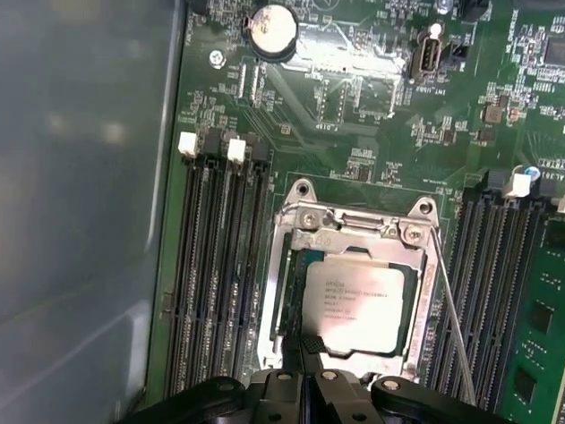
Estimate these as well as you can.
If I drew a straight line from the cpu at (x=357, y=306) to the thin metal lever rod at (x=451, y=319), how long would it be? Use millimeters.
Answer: Around 46 mm
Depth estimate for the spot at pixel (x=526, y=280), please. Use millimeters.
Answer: Around 158 mm
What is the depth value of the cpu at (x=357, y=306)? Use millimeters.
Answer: Around 159 mm
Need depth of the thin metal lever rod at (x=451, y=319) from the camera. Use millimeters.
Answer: Around 164 mm
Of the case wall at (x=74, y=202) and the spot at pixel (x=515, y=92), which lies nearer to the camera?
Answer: The case wall at (x=74, y=202)
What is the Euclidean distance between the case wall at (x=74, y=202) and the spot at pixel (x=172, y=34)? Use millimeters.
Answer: Around 92 mm
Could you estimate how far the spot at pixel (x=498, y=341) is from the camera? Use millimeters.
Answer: Around 162 mm
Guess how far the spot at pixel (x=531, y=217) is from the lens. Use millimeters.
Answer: Around 157 mm
